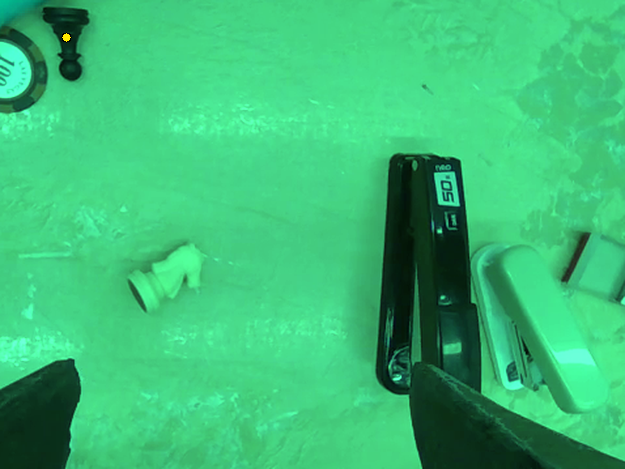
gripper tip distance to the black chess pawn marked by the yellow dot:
20 cm
